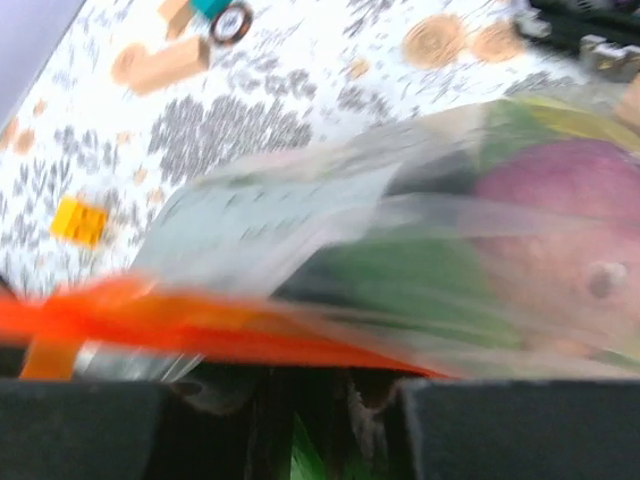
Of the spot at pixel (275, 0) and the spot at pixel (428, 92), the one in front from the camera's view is the spot at pixel (428, 92).
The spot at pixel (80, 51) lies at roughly 478 millimetres from the camera.
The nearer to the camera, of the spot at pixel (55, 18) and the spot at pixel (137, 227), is the spot at pixel (137, 227).
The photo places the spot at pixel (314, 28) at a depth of 358 millimetres.
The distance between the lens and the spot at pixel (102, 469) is 31 millimetres.
